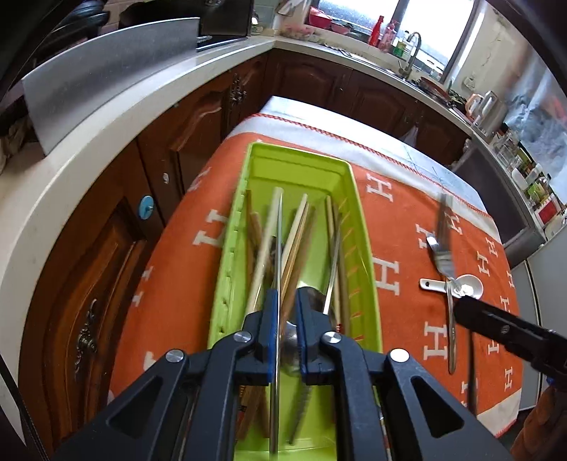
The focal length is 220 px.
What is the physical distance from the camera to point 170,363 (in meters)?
0.061

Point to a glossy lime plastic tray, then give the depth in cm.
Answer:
(351, 199), 21.9 cm

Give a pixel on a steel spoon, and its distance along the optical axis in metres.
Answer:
[315,301], 0.174 metres

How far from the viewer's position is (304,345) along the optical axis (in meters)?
0.079

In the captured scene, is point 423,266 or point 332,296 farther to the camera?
point 423,266

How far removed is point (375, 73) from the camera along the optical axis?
669mm

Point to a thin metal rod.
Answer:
(278, 248)

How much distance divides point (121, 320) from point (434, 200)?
0.566 meters

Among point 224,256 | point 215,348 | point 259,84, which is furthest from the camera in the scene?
point 259,84

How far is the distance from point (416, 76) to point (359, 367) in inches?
63.28

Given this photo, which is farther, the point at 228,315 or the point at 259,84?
the point at 259,84

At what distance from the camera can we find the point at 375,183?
0.309 meters

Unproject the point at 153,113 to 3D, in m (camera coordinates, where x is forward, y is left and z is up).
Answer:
(0.193, 0.153, 0.151)

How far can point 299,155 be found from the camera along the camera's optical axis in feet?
0.772

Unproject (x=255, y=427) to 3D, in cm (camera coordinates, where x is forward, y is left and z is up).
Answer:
(11.9, 2.1, -14.1)

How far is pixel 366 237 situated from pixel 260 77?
0.865 meters

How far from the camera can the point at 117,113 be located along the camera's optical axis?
140 millimetres

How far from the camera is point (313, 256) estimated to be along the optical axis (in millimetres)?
215

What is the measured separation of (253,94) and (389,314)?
2.738ft

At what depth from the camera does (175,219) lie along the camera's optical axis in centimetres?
21.9
